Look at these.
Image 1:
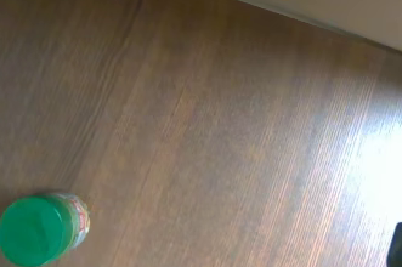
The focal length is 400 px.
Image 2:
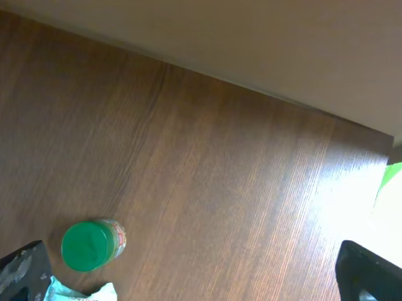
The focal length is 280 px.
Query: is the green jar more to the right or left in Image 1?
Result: left
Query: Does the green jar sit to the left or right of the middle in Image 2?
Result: left
